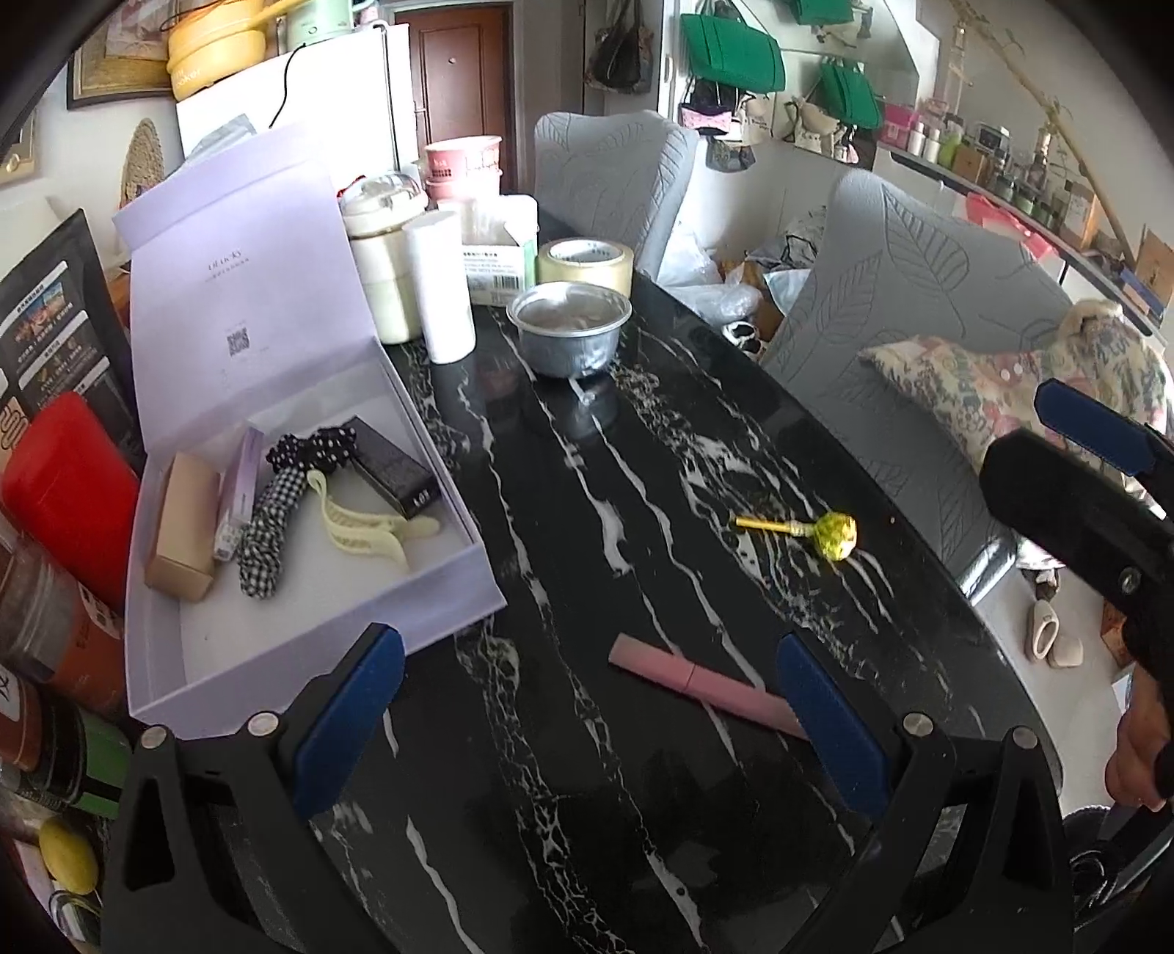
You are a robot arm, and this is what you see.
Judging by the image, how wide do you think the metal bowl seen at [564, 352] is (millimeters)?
approx. 75mm
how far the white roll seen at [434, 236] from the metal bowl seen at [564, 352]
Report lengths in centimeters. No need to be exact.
approx. 14cm
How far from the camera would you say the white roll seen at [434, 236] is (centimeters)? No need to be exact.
approx. 29cm
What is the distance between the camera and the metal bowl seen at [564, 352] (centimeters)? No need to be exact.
approx. 32cm
